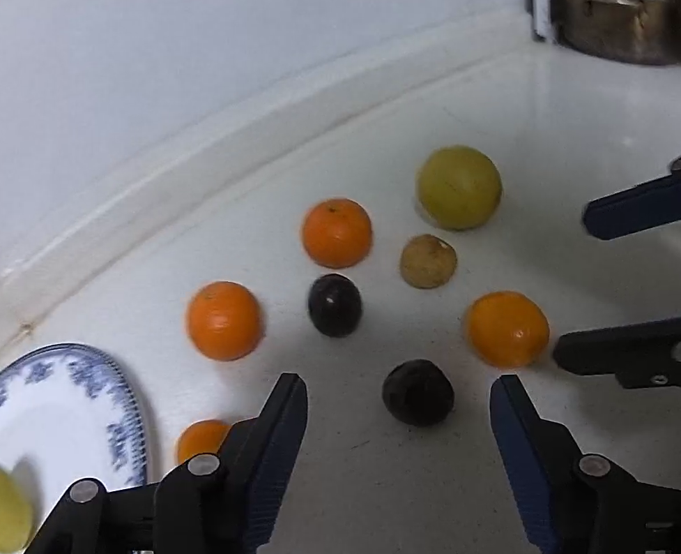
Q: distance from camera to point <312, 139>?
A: roughly 15.4 in
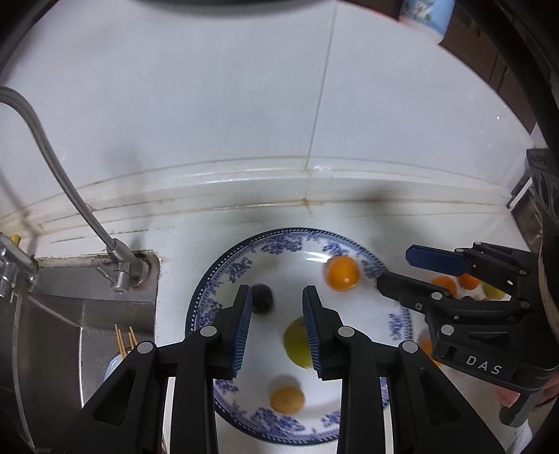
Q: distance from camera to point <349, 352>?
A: roughly 2.6 in
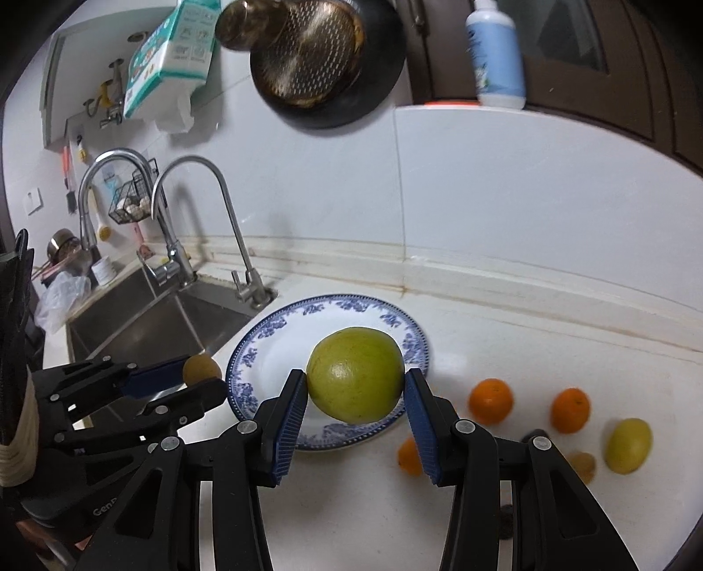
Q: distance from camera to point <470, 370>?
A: roughly 10.0 in
